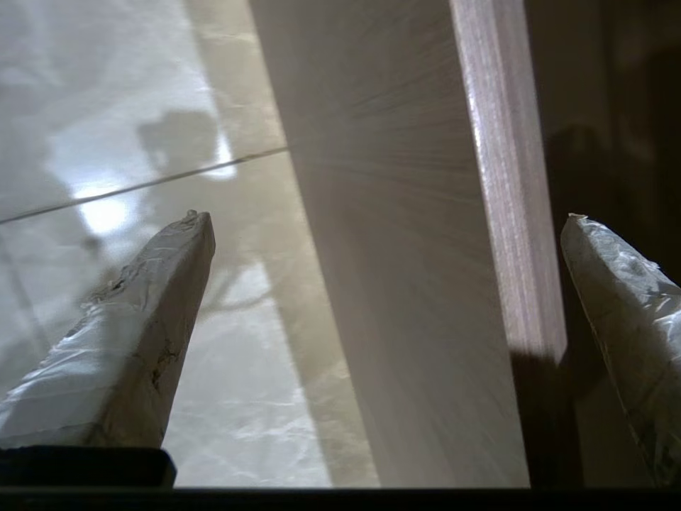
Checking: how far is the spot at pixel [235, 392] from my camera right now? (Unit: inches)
21 in
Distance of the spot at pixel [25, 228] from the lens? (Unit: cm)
47 cm
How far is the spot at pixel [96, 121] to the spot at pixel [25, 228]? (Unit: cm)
13 cm
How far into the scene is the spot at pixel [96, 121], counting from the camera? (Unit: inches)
18 in
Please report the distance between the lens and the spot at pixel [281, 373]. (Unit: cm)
55 cm
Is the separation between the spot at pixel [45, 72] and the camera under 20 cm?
no
